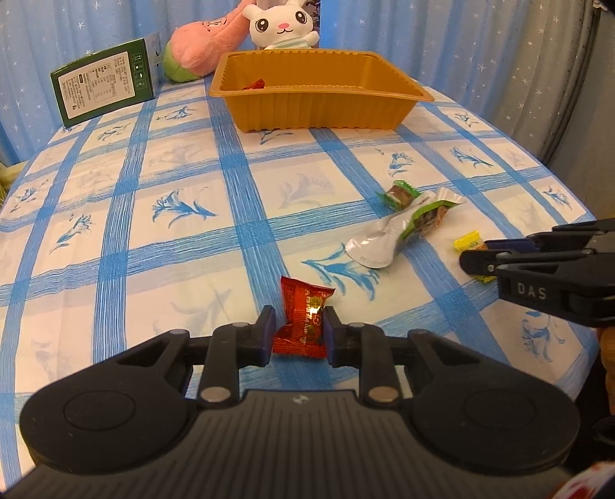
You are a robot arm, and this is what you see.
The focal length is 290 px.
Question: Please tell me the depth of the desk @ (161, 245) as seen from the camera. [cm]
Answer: 21.0 cm, roughly.

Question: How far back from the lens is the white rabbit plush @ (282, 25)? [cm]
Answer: The camera is 41.3 cm from the white rabbit plush @ (282, 25).

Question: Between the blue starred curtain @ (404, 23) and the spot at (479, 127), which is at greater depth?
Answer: It would be the blue starred curtain @ (404, 23).

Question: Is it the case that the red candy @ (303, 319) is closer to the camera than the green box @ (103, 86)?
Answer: yes

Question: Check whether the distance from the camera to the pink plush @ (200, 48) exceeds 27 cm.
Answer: yes

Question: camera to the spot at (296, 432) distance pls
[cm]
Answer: About 4.9 cm from the camera.

